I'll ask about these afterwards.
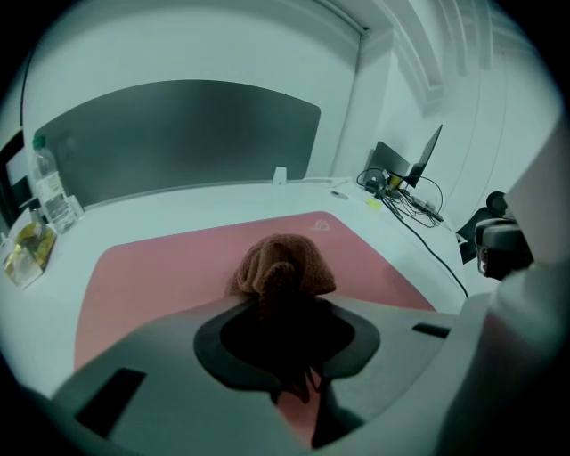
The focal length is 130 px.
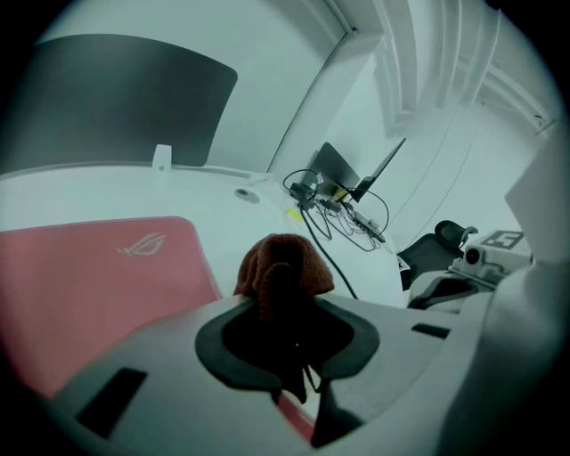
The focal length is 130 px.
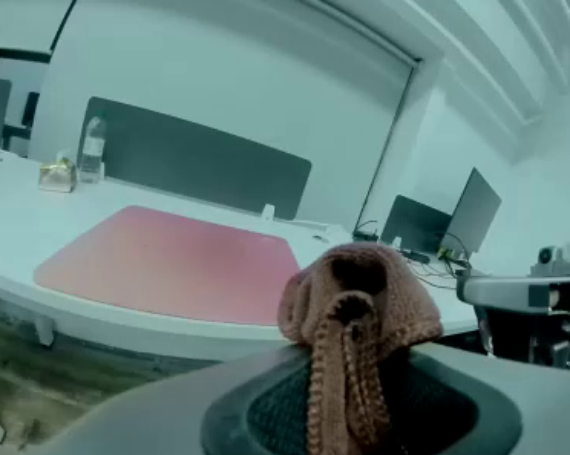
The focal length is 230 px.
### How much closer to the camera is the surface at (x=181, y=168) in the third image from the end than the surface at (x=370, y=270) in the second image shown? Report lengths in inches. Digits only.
3.8

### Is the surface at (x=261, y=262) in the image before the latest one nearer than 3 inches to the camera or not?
no

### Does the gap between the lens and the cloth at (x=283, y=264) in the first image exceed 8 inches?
no

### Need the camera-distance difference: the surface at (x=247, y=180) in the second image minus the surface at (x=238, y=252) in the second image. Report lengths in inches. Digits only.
8.6

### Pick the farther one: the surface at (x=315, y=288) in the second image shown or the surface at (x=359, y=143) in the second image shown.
surface at (x=359, y=143) in the second image shown

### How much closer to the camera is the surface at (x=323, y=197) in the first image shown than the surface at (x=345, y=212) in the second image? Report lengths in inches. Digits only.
14.8

